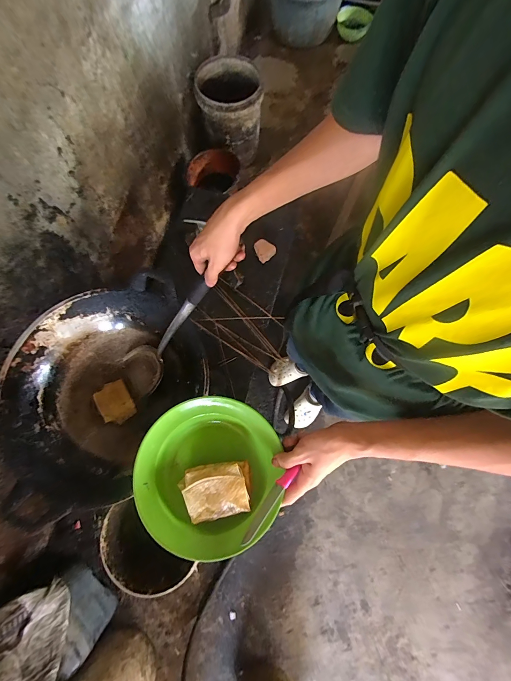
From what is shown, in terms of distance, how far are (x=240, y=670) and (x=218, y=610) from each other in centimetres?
20.4

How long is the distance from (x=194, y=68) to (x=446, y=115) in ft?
6.980

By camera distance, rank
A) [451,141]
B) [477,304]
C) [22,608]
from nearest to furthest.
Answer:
[451,141] < [477,304] < [22,608]

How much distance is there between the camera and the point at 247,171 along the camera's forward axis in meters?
1.957

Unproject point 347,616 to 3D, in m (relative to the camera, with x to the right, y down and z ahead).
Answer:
(0.376, 1.125, 1.243)

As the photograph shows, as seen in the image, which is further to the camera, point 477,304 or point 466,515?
point 466,515

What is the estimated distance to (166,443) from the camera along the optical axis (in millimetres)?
469

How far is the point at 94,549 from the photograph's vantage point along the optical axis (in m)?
1.395

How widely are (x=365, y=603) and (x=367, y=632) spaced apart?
9.8cm

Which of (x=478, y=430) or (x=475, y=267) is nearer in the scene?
(x=475, y=267)

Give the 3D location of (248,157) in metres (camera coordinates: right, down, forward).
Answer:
(-0.042, -1.152, 1.916)

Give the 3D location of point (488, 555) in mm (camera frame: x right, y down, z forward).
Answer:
(1005, 929, 1317)

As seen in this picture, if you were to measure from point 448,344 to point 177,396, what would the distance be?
0.666m

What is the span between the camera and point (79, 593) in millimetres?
1202

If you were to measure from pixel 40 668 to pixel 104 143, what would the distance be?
1.734m

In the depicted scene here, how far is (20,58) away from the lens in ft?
2.434

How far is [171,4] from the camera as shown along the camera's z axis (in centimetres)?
136.5

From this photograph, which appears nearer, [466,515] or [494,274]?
[494,274]

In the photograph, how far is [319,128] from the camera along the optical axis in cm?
38.8

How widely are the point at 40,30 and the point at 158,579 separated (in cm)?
162.7

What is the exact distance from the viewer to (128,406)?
763 millimetres

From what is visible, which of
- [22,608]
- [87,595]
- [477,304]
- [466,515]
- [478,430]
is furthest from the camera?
[466,515]

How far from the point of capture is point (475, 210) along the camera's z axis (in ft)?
0.633
